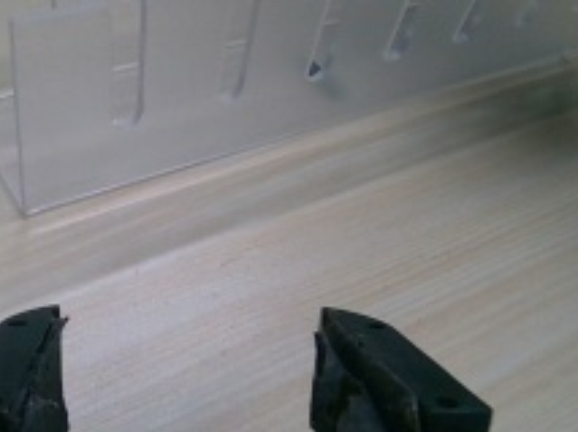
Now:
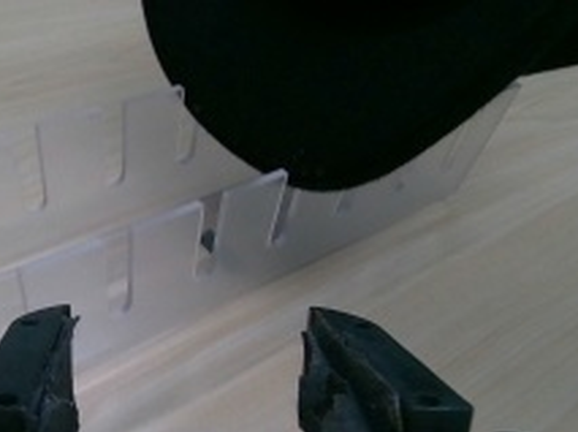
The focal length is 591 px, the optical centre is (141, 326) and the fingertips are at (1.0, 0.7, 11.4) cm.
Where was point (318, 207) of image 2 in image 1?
[441, 25]
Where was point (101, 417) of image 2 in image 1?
[199, 213]
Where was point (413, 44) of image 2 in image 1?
out of view
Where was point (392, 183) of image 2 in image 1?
[519, 13]
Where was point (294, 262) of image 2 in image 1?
[409, 85]
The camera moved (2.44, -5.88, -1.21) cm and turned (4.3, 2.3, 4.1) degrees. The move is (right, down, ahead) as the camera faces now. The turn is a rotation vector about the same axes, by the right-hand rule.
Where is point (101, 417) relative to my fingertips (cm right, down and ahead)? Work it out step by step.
Same point in image 1: (199, 213)
Lens distortion: small
Corrected for the turn = (199, 213) rotated by (-4.3, -2.3, -4.1) degrees = (168, 256)
Disparity in y = 256 - 417 = -161 px
Pixels from centre = 256 - 326 = -70 px
Depth = (focal length * move down - pixels from centre * move ahead) / disparity = (591 * (-5.88) - (-70) * (-1.21)) / (-161) = (-3475.08 - 84.7) / (-161) = -3559.78 / (-161) = 22.1 cm
Right of the camera = (x - centre x) * depth / focal length = (101 - 141) * 22.1 / 591 = -1.5 cm
Down from the camera = (y - centre y) * depth / focal length = (417 - 326) * 22.1 / 591 = 3.4 cm
From the fingertips = (right, down, depth) - fingertips = (-1.5, 3.4, 22.1) - (1.0, 0.7, 11.4) = (-2.5, 2.7, 10.7) cm
If I closed now, would that point be between the fingertips? no
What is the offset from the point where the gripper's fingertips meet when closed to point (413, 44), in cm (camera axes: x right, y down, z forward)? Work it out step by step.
Same point in image 1: out of view, so can't triangulate
Estimated depth ~ 18.1 cm
Right of the camera = (x - centre x) * depth / focal length = (413 - 141) * 18.1 / 591 = 8.3 cm
Down from the camera = (y - centre y) * depth / focal length = (44 - 326) * 18.1 / 591 = -8.6 cm
From the fingertips = (right, down, depth) - fingertips = (8.3, -8.6, 18.1) - (1.0, 0.7, 11.4) = (7.3, -9.3, 6.7) cm
If I closed now, would that point be between the fingertips? no
